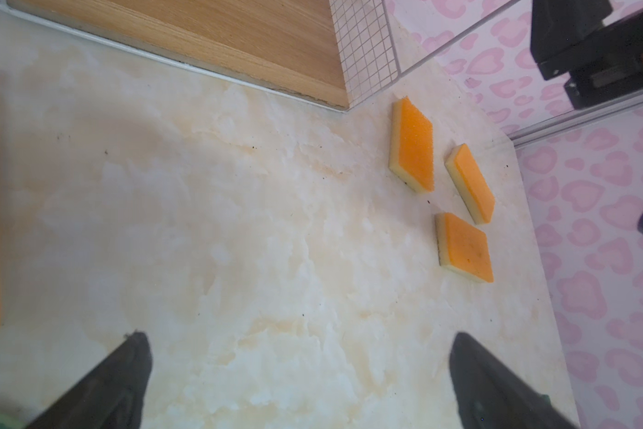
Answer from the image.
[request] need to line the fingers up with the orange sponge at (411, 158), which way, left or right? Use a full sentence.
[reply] Horizontally, the orange sponge at (411, 158) is offset from the gripper to the right.
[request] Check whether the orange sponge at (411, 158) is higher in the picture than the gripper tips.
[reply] Yes.
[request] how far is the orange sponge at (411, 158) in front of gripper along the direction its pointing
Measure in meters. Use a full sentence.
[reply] The approach depth from the fingertips to the orange sponge at (411, 158) is about 0.305 meters.
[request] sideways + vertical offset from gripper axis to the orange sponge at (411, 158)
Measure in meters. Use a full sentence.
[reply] To center the orange sponge at (411, 158) on the tool axis, the gripper moves 0.155 meters to the right and 0.075 meters down.
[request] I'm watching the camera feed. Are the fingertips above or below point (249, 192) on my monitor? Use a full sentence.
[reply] In the picture, the fingertips are below point (249, 192).
